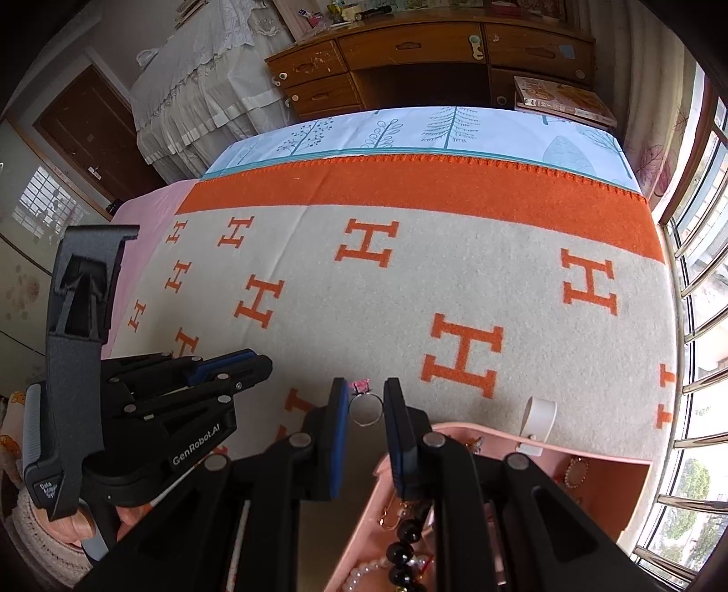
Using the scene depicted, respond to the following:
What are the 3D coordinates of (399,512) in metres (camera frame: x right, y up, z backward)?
(0.020, -0.114, -0.129)

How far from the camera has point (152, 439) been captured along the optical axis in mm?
82

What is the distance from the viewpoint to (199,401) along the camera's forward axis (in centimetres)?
12.2

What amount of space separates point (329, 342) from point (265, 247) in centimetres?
13.2

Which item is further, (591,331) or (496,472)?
(591,331)

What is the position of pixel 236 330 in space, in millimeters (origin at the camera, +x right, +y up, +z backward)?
(-114, -15, -230)

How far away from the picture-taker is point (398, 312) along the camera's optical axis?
18.7 cm

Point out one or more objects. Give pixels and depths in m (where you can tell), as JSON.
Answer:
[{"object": "pink stone", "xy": [364, 405], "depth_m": 0.127}, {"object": "black bead strand", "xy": [402, 553]}]

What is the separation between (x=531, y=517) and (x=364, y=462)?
0.126m

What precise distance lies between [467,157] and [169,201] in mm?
1016

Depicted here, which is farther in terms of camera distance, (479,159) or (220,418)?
(479,159)

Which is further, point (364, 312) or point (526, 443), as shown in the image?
point (364, 312)

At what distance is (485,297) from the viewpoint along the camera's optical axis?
17.1 centimetres

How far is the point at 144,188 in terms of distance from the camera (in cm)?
185.2

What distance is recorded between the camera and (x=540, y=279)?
0.162m

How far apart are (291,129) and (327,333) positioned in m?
0.383

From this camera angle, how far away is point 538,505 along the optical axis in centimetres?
5.1

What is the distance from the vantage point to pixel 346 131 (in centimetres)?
31.5
